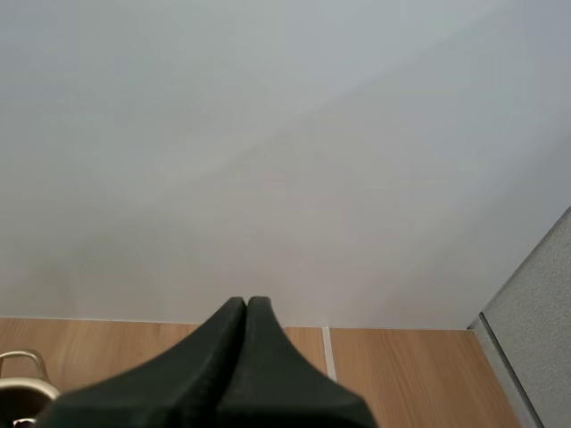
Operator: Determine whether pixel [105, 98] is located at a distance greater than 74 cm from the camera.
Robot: no
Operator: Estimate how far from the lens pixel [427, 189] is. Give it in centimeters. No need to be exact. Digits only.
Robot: 40
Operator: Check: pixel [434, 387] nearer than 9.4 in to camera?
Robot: no
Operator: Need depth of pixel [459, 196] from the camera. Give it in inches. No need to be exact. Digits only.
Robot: 16
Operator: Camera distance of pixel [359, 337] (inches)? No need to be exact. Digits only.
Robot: 23
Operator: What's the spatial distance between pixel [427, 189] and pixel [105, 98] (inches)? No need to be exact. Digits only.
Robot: 14
